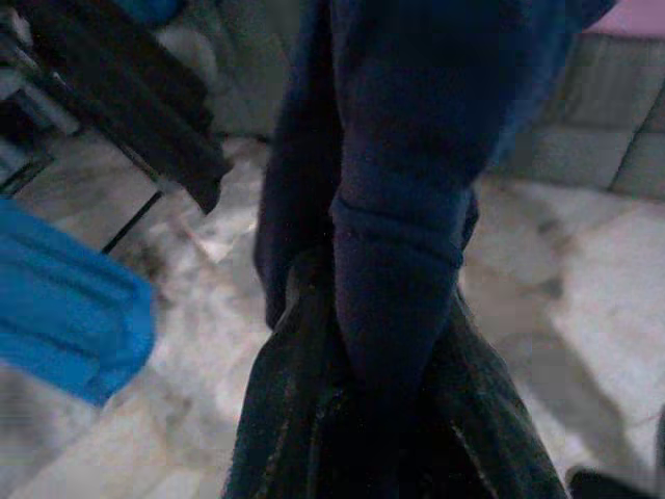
**Question:** Camera-to-surface at (653, 387) range?
**Answer:** 681 mm

**Question:** Find the distance between the surface at (534, 321) and the camera.
**Answer:** 800 mm

**Question:** Now find how far the surface at (534, 321) is from the surface at (414, 399).
**Answer:** 838 mm

**Question:** I need the actual distance from the surface at (76, 423) to the surface at (300, 220), not the on-screen one.
**Answer:** 1031 mm

**Question:** What depth does the camera see the surface at (522, 264) at?
**Answer:** 874 mm

**Question:** Does the surface at (414, 399) appear closer to the camera than the surface at (54, 472) in this picture? Return a boolean.
**Answer:** true

